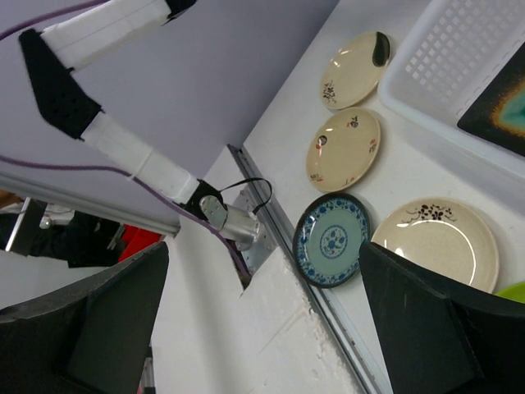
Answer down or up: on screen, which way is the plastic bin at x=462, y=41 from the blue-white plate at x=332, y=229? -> Up
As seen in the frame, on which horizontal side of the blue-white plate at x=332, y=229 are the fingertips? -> Left
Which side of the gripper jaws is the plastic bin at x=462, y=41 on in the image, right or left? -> Right
